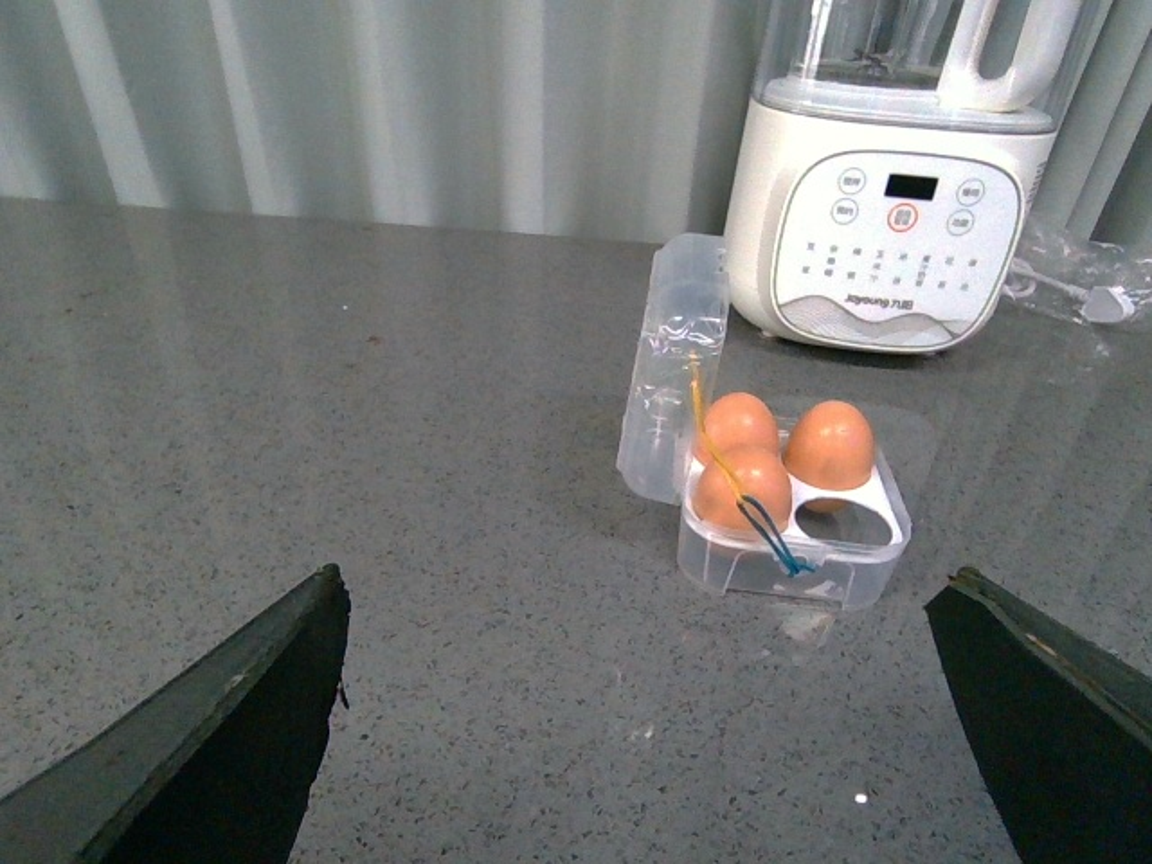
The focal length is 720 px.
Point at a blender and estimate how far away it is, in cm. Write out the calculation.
Location: (906, 117)
Endpoints: (746, 131), (1035, 188)
Apparent span = sqrt((1035 - 746)**2 + (188 - 131)**2) = 295 px
Real span ~ 19.4 cm
Depth = focal length * real span / apparent span = 720 * 19.4 / 295 = 47.3 cm
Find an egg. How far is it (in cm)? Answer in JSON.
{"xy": [758, 468], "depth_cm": 30.8}
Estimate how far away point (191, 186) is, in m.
0.79
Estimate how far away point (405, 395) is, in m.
0.47
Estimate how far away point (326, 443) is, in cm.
41.7
